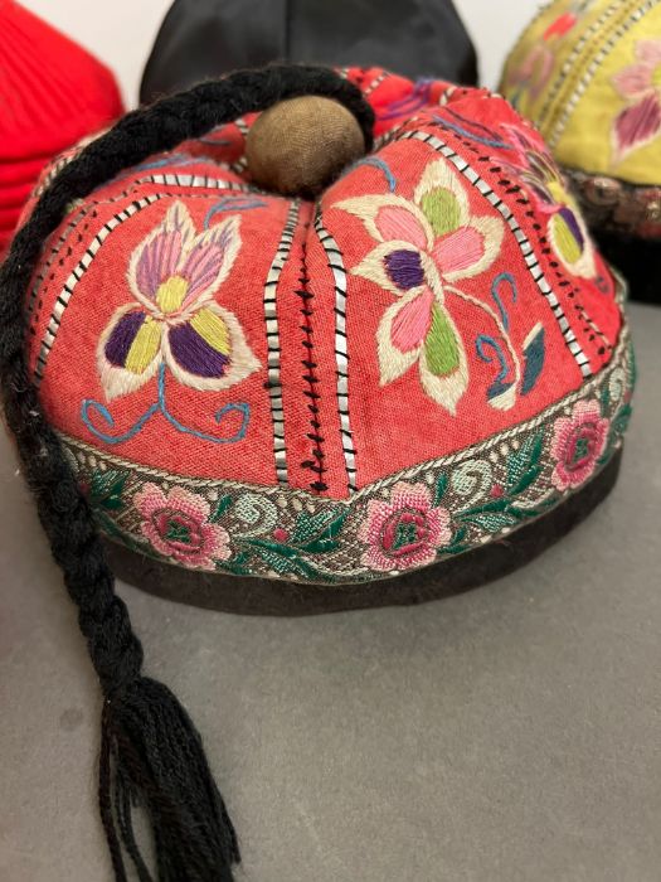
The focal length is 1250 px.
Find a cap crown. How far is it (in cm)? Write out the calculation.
Position in the image: (331, 347)
Edges: (44, 392), (613, 301)
Size in the image = sqrt((613 - 44)^2 + (392 - 301)^2) = 576 px
Actual size: about 15.6 cm
Distance = focal length * actual size / size in the image = 1250 * 15.6 / 576 = 33.9 cm
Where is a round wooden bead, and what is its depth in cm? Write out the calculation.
Position in the image: (302, 145)
Edges: (248, 166), (358, 124)
Size in the image = sqrt((358 - 248)^2 + (166 - 124)^2) = 118 px
Actual size: about 3.5 cm
Distance = focal length * actual size / size in the image = 1250 * 3.5 / 118 = 37.1 cm
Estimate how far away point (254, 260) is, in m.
0.335
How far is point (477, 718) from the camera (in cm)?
34.4
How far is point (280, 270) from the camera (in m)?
0.334
